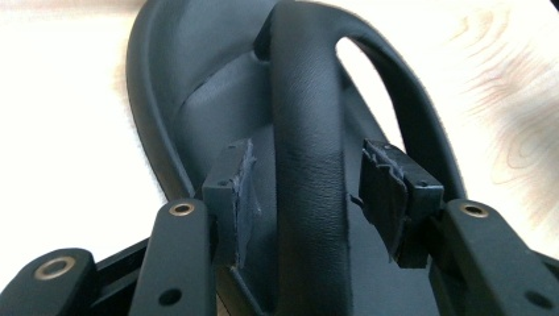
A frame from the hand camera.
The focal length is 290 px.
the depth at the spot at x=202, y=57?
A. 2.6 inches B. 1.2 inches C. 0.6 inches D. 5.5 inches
D
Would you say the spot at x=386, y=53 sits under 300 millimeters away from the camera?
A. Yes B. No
A
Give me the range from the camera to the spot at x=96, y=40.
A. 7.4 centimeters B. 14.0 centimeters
B
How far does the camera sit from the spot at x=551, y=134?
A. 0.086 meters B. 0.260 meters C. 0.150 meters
B
